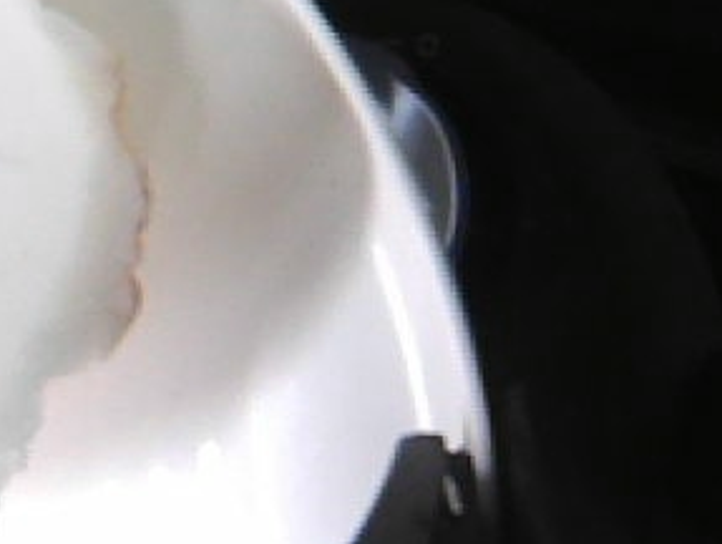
Can you tell how far the spot at pixel 94,316 is from the camera? Answer in centimeters. Leave out the unit.
13.2
Is the spot at pixel 511,361 nearer than 33cm to the camera or not? True or false?
true
The spot at pixel 587,170 is further than the spot at pixel 56,137 by how much? Answer in centimeters. Leave out the unit.
3.7
the depth at the spot at pixel 177,190? Answer in centimeters. Leave out the unit.
13.0
Calculate the distance from the spot at pixel 511,361 to the spot at pixel 177,190. Answer in centimeters. Leave out the unit.
5.9
From where this photo was taken, how far away is the spot at pixel 252,442? Answer in centimeters. Leave out the unit.
13.0
From where this photo was taken, how far away is the spot at pixel 363,265? Answer in centimeters. Leave out the unit.
12.3
